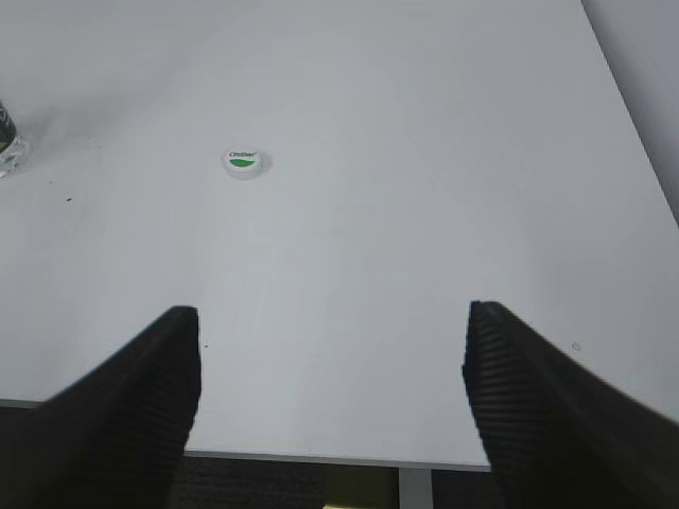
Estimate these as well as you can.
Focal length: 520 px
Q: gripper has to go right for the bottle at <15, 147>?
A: Nope
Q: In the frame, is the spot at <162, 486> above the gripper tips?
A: Nope
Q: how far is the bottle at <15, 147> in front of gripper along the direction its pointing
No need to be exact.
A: 0.35 metres
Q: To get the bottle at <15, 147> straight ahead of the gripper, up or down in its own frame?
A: Down
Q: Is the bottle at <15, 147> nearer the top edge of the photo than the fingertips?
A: Yep
